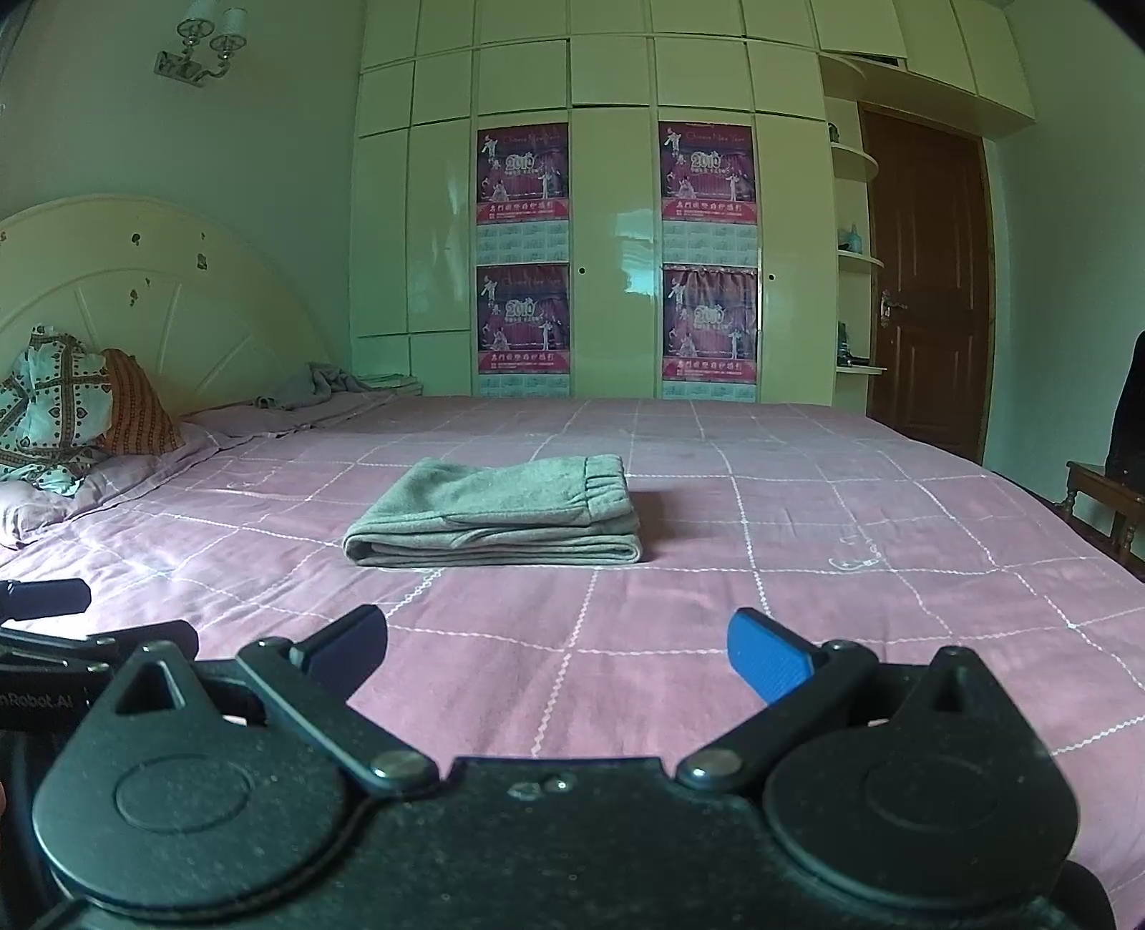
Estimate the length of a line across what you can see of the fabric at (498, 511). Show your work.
True size ≈ 28.4 cm
Endpoints: (363, 515), (633, 509)
Size in the image = √((633 − 363)² + (515 − 509)²) = 270 px
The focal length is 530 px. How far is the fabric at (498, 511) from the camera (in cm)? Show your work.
Distance from the camera = focal length × true size / size in the image = 530 × 28.4 / 270 = 55.7 cm
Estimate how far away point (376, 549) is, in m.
0.522
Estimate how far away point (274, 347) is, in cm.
173.1
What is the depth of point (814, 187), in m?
1.875
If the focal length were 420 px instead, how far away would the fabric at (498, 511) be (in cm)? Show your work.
Distance from the camera = focal length × true size / size in the image = 420 × 28.4 / 270 = 44.2 cm
